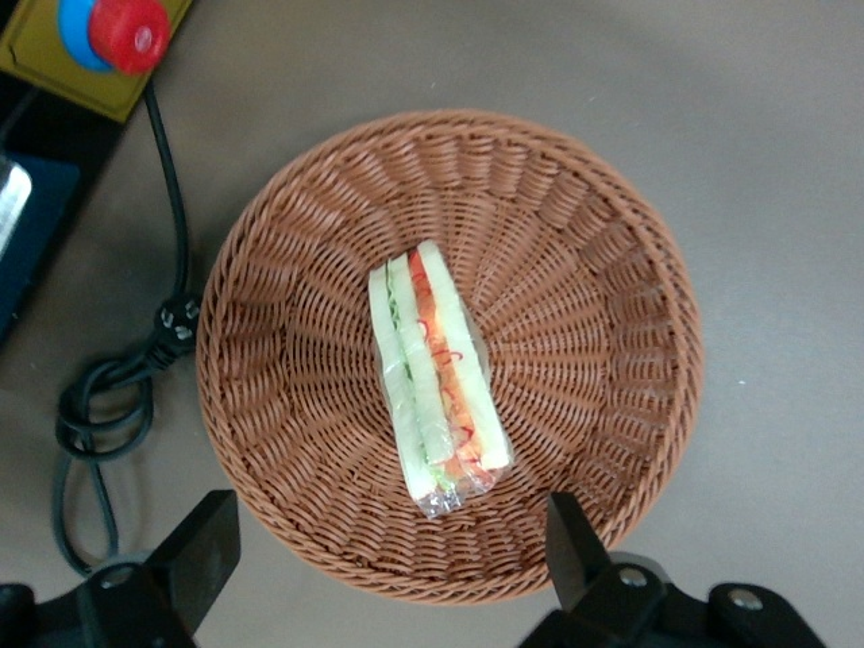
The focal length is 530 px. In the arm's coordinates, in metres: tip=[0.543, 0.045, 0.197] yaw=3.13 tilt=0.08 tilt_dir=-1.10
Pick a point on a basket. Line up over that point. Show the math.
Basket: at (569, 269)
Spot straight below the gripper: (415, 426)
Offset right in the picture ≈ 0.091 m
Offset up in the picture ≈ 0.074 m
Picture right, in the arm's axes = (cos(yaw), sin(yaw)) = (cos(3.13), sin(3.13)) = (-1.000, 0.012)
Picture up, in the arm's axes = (-sin(yaw), cos(yaw)) = (-0.012, -1.000)
Move = offset right × picture right + offset up × picture up = 0.091 × (-1.000, 0.012) + 0.074 × (-0.012, -1.000) = (-0.092, -0.073) m
Goal = tip + move = (0.543, 0.045) + (-0.092, -0.073) = (0.451, -0.028) m
Distance to move = √((-0.092)² + (-0.073)²) = 0.117 m
Lined up already (within 0.02 m)? 0.117 ≥ 0.02, so no
